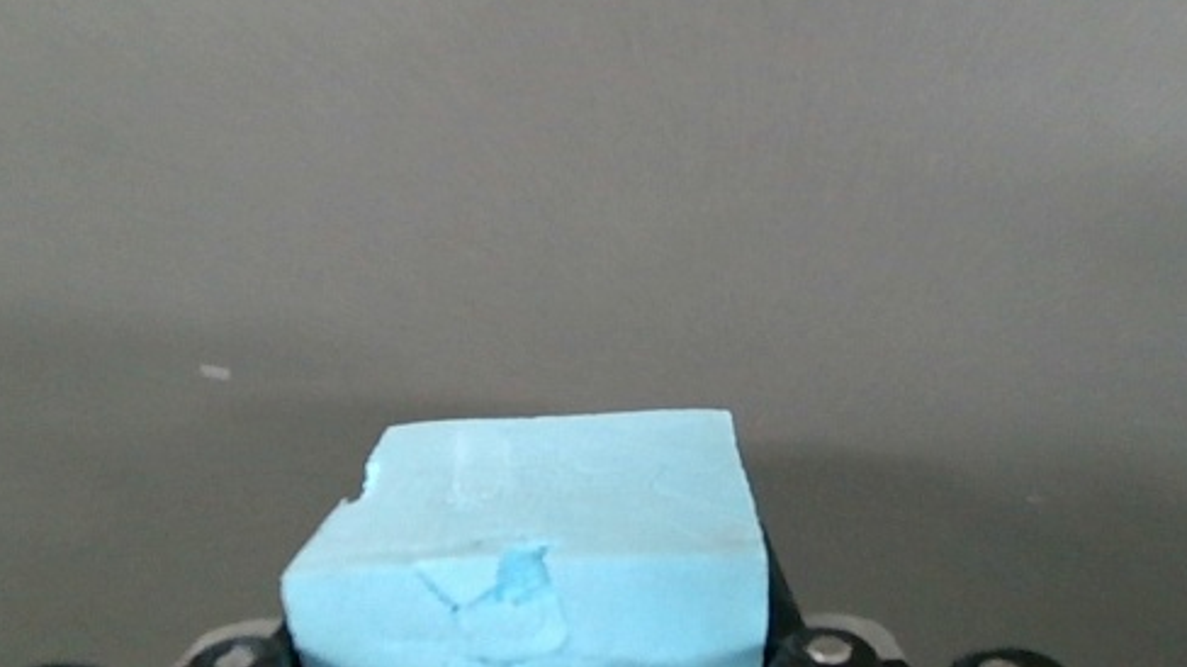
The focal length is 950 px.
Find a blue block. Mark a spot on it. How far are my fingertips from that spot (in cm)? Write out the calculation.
Where the fingertips would meet: pixel (561, 608), depth ~ 16.4 cm
Blue block: pixel (529, 619), depth ~ 11.7 cm
Forward = object depth - fingertip depth = 11.7 - 16.4 = -4.7 cm
Right of the fingertips ~ -0.1 cm
Down from the fingertips ~ -1.6 cm
Total distance = sqrt(forward**2 + right**2 + down**2) = sqrt((-4.7)**2 + (-0.1)**2 + (-1.6)**2) = 5.0 cm
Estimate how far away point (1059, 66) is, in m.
0.259
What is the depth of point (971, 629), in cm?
27.6
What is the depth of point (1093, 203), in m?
0.263
